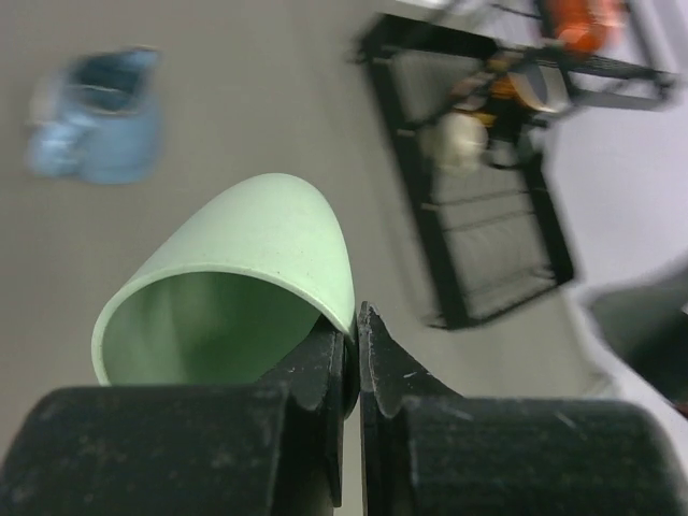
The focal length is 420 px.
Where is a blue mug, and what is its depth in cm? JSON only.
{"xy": [99, 133], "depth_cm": 30.0}
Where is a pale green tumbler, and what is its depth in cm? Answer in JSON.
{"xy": [230, 295], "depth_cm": 17.7}
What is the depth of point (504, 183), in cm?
69.2
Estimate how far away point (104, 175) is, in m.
0.345
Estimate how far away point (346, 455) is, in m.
0.095
